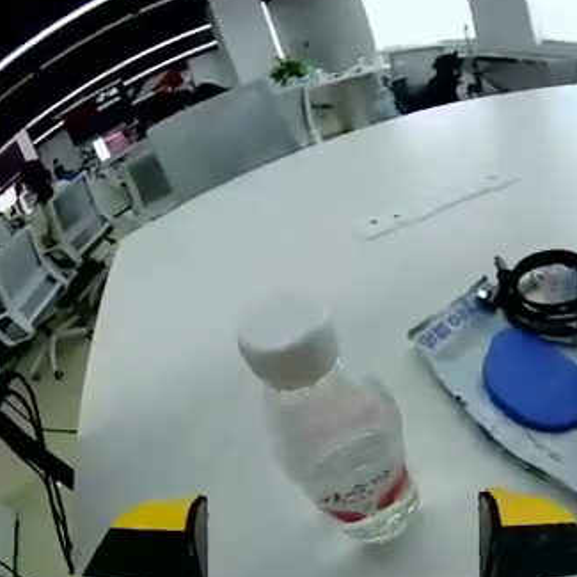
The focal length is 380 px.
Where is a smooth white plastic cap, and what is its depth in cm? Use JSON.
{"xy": [288, 345], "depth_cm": 11.0}
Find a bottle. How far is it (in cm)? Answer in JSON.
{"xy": [336, 425], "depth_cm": 13.2}
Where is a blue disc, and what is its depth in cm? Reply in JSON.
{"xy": [533, 382], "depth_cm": 25.6}
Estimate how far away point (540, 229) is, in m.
0.406
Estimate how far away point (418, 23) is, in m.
2.630
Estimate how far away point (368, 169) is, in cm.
68.8
